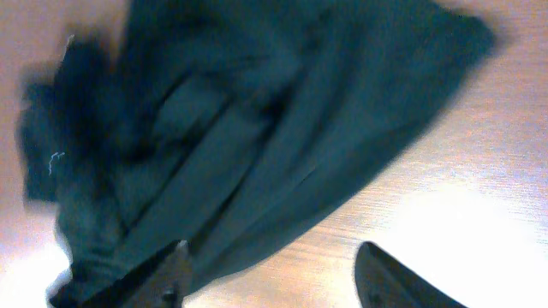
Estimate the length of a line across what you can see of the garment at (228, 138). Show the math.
Physical span ≈ 39.9 cm
Edge pixels: (22, 159), (431, 119)
Apparent span = √((431 − 22)² + (159 − 119)²) = 411 px
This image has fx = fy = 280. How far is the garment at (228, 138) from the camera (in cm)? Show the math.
Distance from the camera = focal length × physical span / apparent span = 280 × 39.9 / 411 = 27.2 cm
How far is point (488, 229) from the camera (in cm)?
22.7
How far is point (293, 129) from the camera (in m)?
0.239
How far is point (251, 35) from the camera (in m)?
0.250
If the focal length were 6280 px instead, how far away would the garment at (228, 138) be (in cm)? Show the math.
Distance from the camera = focal length × physical span / apparent span = 6280 × 39.9 / 411 = 609.7 cm
